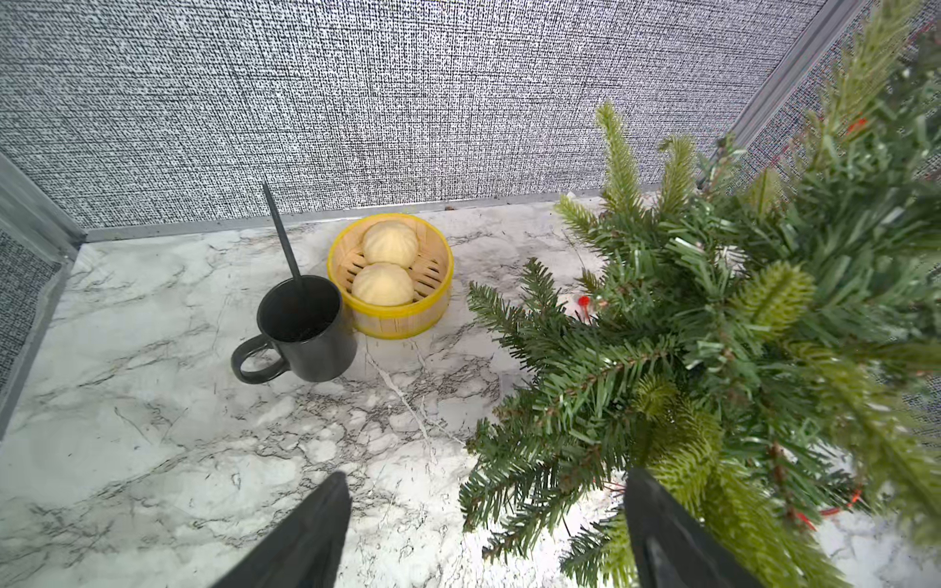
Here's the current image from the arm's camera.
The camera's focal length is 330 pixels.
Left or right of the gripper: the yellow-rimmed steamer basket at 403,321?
left

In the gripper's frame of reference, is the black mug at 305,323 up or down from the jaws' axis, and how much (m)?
down by 0.11

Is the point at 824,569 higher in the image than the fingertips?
no

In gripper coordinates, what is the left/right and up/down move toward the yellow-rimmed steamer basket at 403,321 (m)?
left by 0.10, then down by 0.12

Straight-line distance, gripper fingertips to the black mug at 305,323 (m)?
0.36

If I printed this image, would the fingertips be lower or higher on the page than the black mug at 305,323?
lower

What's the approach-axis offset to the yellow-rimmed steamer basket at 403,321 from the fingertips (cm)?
29

